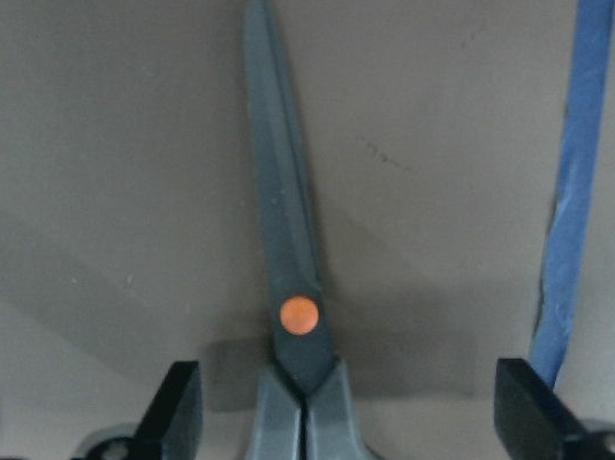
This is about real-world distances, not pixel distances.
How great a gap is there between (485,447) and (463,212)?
0.242ft

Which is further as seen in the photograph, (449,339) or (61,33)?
(449,339)

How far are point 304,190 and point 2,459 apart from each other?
0.088 m

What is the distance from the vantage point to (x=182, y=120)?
13.6 centimetres

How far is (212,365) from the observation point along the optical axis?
5.98 inches

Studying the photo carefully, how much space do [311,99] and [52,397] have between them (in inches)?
4.36

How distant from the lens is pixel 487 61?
136 mm

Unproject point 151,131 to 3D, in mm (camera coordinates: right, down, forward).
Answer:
(-40, -25, 136)

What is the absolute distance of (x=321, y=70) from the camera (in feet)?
0.446

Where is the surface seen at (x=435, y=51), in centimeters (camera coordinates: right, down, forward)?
(3.3, -4.6, 13.6)

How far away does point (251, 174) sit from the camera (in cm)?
14.0

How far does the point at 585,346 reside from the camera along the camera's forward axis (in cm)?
15.6

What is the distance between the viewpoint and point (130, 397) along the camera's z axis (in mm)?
153

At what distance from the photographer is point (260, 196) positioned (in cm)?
13.9

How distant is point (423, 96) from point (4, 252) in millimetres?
119

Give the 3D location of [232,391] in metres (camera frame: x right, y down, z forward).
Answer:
(-0.022, 0.047, 0.154)

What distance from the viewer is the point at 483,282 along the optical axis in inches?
5.94

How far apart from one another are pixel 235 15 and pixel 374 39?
3.5 centimetres

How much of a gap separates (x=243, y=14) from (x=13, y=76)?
0.195 feet
